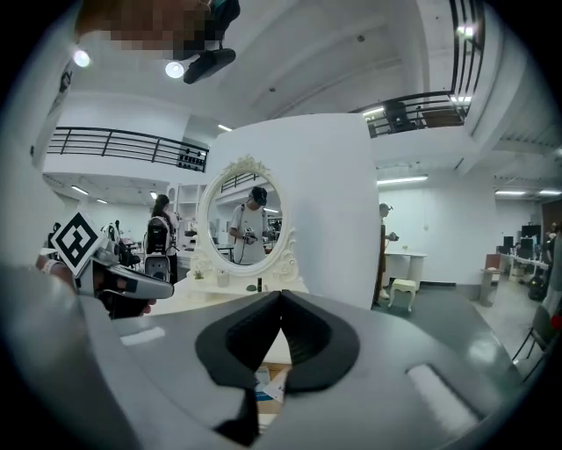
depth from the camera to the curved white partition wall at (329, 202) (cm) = 87.6
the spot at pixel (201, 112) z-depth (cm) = 324.6
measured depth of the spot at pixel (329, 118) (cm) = 88.5
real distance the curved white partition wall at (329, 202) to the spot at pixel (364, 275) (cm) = 53.0
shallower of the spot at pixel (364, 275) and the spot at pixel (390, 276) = spot at pixel (364, 275)
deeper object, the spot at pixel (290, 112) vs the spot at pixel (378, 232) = spot at pixel (290, 112)
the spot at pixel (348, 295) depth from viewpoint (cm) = 75.5
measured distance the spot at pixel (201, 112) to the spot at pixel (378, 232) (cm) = 562.3
